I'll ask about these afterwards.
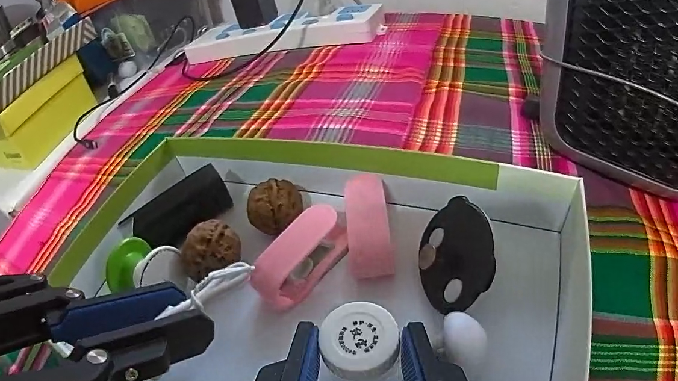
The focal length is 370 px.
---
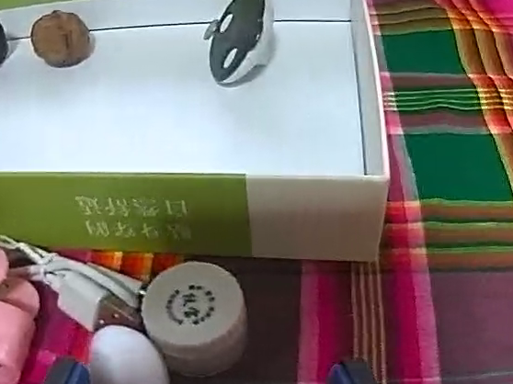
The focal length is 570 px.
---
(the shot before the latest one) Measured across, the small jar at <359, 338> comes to 2.7 centimetres.
